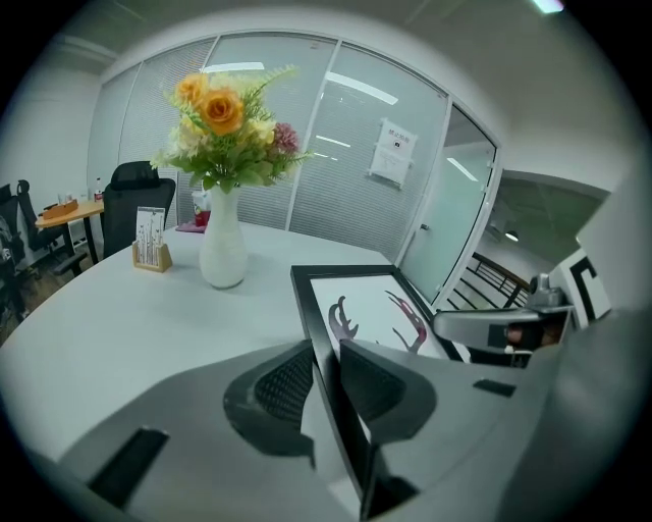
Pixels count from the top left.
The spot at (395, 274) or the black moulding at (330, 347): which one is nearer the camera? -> The black moulding at (330, 347).
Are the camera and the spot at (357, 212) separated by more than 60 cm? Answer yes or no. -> Yes.
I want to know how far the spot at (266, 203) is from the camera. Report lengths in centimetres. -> 113.0 cm.
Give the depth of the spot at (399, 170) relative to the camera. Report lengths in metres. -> 1.085 m.
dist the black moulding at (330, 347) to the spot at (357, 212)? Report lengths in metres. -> 1.240 m.
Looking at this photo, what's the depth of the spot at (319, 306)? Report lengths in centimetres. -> 13.6 cm.
